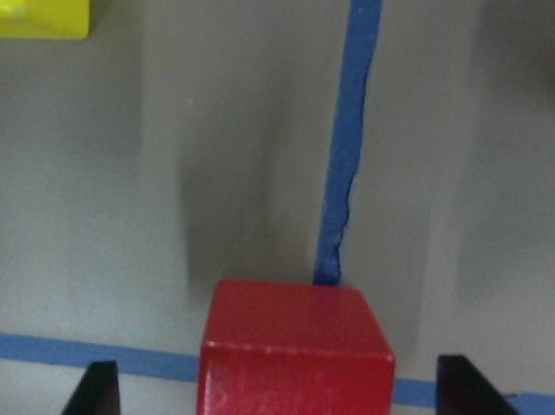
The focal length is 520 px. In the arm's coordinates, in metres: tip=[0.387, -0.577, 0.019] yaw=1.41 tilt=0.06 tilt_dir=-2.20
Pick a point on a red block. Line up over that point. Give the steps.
Red block: at (294, 368)
Going straight down, the gripper lands at: (273, 369)
Gap right in the image ≈ 0.005 m
Gap up in the image ≈ 0.013 m
Image right, in the arm's axes = (cos(yaw), sin(yaw)) = (cos(1.41), sin(1.41)) = (0.160, 0.987)
Image up, in the arm's axes = (-sin(yaw), cos(yaw)) = (-0.987, 0.160)
Move = gap right · image right + gap up · image up = 0.005 · (0.160, 0.987) + 0.013 · (-0.987, 0.160) = (-0.012, 0.007) m
Target = tip + move = (0.387, -0.577) + (-0.012, 0.007) = (0.375, -0.570) m
Distance to move = √((-0.012)² + 0.007²) = 0.014 m
Lined up before moving (within 0.02 m)? 0.014 < 0.02, so yes
